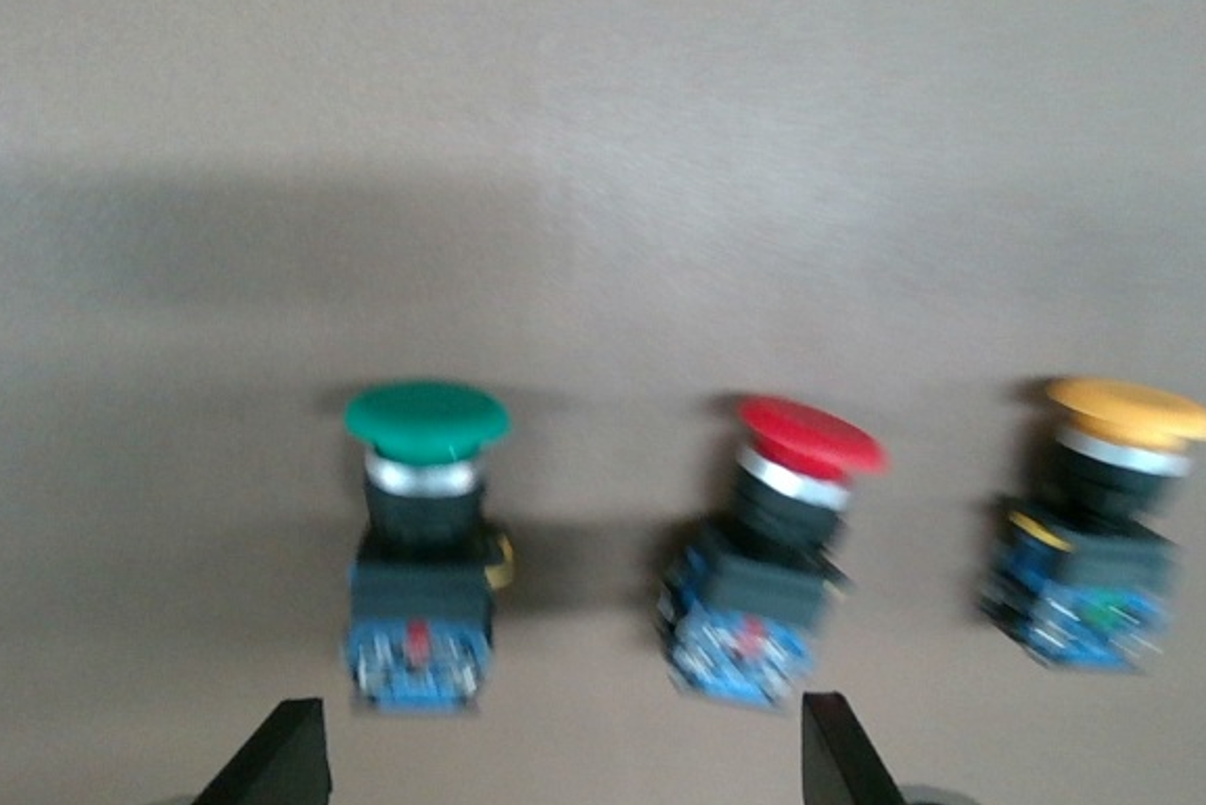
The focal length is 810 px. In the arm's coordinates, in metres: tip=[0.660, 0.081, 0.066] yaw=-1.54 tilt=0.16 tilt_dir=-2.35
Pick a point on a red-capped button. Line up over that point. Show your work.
Red-capped button: pixel (780, 548)
Going straight down, the gripper lands at: (549, 572)
Error right in the picture: about 0.059 m
Error up in the picture: about 0.013 m
Picture right, in the arm's axes = (cos(yaw), sin(yaw)) = (cos(-1.54), sin(-1.54)) = (0.031, -1.000)
Picture up, in the arm's axes = (-sin(yaw), cos(yaw)) = (1.000, 0.031)
Move = error right * picture right + error up * picture up = 0.059 * (0.031, -1.000) + 0.013 * (1.000, 0.031) = (0.015, -0.059) m
Target = tip + move = (0.660, 0.081) + (0.015, -0.059) = (0.675, 0.022) m
Distance to move = sqrt(0.015^2 + (-0.059)^2) = 0.061 m
Already lined up (within 0.02 m)? 0.061 >= 0.02, so no
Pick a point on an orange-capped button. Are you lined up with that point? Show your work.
Orange-capped button: pixel (1104, 525)
Going straight down, the gripper lands at: (549, 572)
Error right in the picture: about 0.153 m
Error up in the picture: about 0.013 m
Picture right, in the arm's axes = (cos(yaw), sin(yaw)) = (cos(-1.54), sin(-1.54)) = (0.031, -1.000)
Picture up, in the arm's axes = (-sin(yaw), cos(yaw)) = (1.000, 0.031)
Move = error right * picture right + error up * picture up = 0.153 * (0.031, -1.000) + 0.013 * (1.000, 0.031) = (0.018, -0.153) m
Target = tip + move = (0.660, 0.081) + (0.018, -0.153) = (0.678, -0.072) m
Distance to move = sqrt(0.018^2 + (-0.153)^2) = 0.154 m
Lined up (within 0.02 m)? 0.154 >= 0.02, so no
